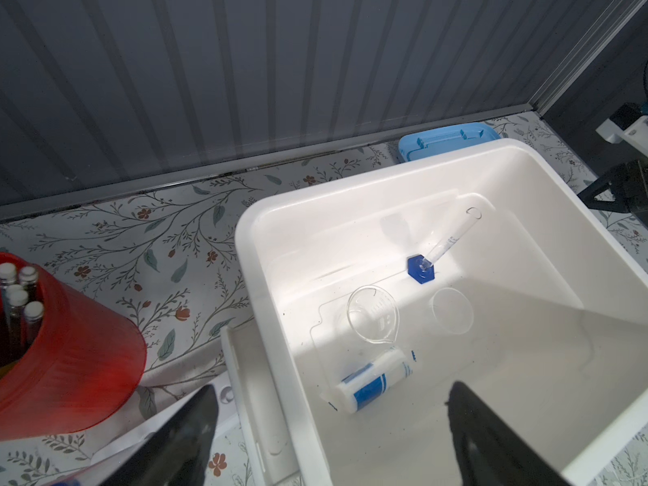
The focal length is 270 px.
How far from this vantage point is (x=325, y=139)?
519 millimetres

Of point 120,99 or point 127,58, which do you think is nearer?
point 127,58

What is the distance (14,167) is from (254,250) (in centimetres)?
37.7

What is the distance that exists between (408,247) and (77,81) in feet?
1.409

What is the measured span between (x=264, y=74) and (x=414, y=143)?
0.972ft

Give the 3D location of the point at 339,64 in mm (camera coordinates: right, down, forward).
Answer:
(25, -247, 404)

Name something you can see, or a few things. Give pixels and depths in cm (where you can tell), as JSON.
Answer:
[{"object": "labelled bottle", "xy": [372, 382], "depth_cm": 29.0}, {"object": "beaker", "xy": [372, 315]}, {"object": "footed cylinder", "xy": [427, 262], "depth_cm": 38.0}]

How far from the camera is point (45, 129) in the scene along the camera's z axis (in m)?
0.325

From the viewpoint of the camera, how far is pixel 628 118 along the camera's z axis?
14.90 inches

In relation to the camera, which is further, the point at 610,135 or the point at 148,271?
the point at 610,135

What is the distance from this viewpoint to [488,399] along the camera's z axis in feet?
1.039

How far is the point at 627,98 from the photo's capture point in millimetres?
555

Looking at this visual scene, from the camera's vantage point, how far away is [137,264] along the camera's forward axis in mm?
345

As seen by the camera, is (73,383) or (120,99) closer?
(73,383)

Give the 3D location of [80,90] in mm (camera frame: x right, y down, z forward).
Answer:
(-266, -156, 307)

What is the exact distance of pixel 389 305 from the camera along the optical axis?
0.360 meters

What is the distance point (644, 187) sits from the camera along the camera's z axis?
355 mm

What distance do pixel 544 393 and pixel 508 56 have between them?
22.72 inches
